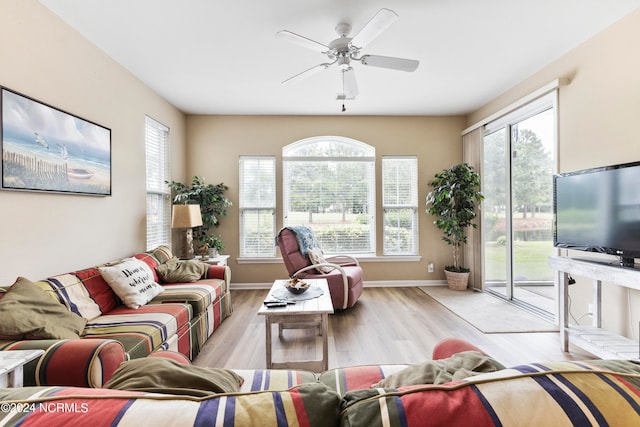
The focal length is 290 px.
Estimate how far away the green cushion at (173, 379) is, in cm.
80.2
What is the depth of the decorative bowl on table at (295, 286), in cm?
266.0
